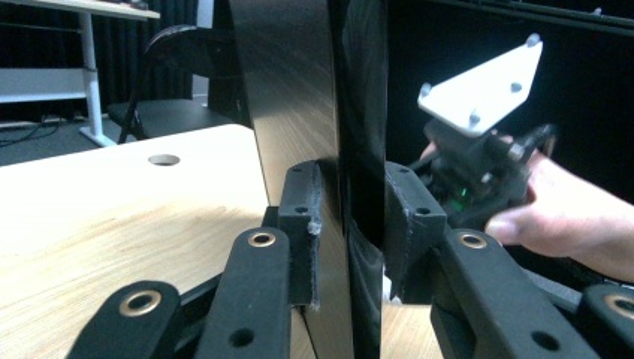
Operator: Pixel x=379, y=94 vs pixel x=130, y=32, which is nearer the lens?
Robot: Pixel x=379, y=94 is closer to the camera.
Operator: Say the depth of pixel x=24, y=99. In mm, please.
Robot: Depth: 1499 mm.
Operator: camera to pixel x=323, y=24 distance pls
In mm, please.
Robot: I'd say 74 mm.
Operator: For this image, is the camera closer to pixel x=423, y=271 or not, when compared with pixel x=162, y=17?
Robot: yes
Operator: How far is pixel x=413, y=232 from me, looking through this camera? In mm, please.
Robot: It's about 75 mm away.
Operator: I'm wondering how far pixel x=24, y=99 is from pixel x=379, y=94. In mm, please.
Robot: I'd say 2010 mm.
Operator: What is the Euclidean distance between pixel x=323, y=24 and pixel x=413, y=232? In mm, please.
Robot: The distance is about 52 mm.
